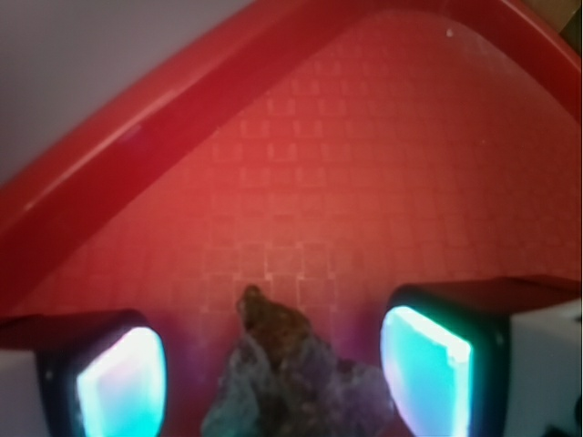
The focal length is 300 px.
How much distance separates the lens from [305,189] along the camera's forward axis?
3.41 inches

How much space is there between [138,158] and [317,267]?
0.056 m

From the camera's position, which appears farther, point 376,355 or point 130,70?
point 130,70

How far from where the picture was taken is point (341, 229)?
3.30 inches

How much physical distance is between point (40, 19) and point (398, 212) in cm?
15.0

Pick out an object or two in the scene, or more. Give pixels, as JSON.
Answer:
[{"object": "rock", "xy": [297, 373]}]

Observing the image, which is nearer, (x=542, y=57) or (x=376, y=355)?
(x=376, y=355)

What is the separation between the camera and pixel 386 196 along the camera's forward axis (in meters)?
0.087

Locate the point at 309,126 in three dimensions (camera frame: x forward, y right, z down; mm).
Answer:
(92, 10, -30)

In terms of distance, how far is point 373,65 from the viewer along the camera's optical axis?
100mm

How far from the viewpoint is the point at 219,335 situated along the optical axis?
0.075 metres

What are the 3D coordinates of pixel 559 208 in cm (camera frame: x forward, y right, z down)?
(8.9, 9.2, -0.5)

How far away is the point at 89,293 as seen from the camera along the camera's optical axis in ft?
0.252

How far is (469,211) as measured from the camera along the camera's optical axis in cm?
8.7

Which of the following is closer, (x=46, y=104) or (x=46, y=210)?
(x=46, y=210)

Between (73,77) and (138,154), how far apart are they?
0.161 feet

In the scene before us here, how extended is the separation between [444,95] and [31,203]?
12.6 centimetres

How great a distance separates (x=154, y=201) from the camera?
3.30 inches
